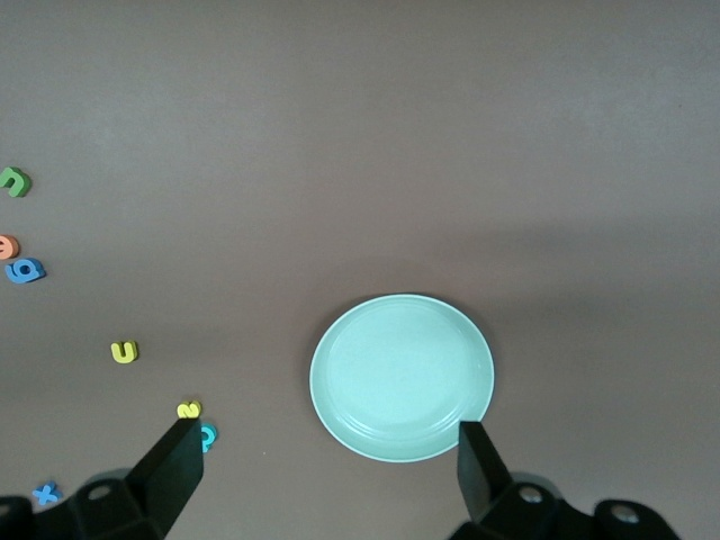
* **measured depth of the green plate at x=402, y=377:** 49 centimeters
* **measured depth of the surface at x=383, y=455:** 50 centimeters
* **measured depth of the surface at x=662, y=190:** 45 centimeters
* **measured depth of the surface at x=484, y=456:** 12 centimeters
* **measured depth of the surface at x=371, y=468:** 52 centimeters
* **measured depth of the surface at x=664, y=372:** 49 centimeters
